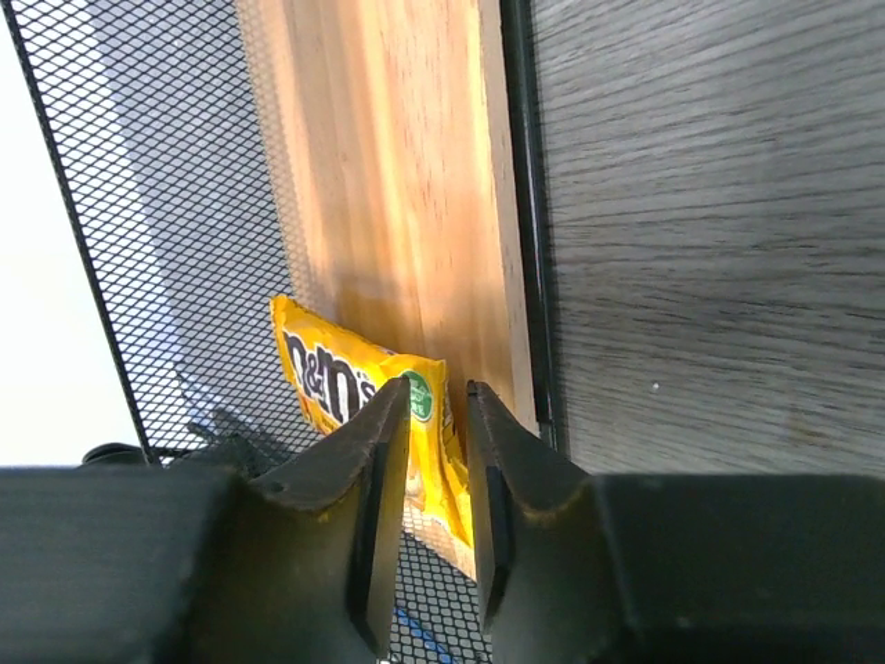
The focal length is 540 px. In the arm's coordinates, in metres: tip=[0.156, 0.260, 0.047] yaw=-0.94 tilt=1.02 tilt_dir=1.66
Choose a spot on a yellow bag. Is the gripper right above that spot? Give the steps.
Yellow bag: pixel (336, 370)
Going straight down, the gripper lands at: (448, 391)
Offset right in the image ≈ -0.054 m
Offset up in the image ≈ -0.014 m (as if seen from straight overhead; perspective puts the point's pixel above the landing spot)
Image right, in the arm's axes = (cos(yaw), sin(yaw)) = (cos(-0.94), sin(-0.94)) = (0.590, -0.808)
Image up, in the arm's axes = (-sin(yaw), cos(yaw)) = (0.808, 0.590)
Move = offset right * image right + offset up * image up = -0.054 * (0.590, -0.808) + (-0.014) * (0.808, 0.590) = (-0.043, 0.035) m
Target = tip + move = (0.156, 0.260) + (-0.043, 0.035) = (0.113, 0.295) m
Length of the move = sqrt((-0.043)^2 + 0.035^2) = 0.055 m
Lined up (within 0.02 m)? 0.055 >= 0.02, so no
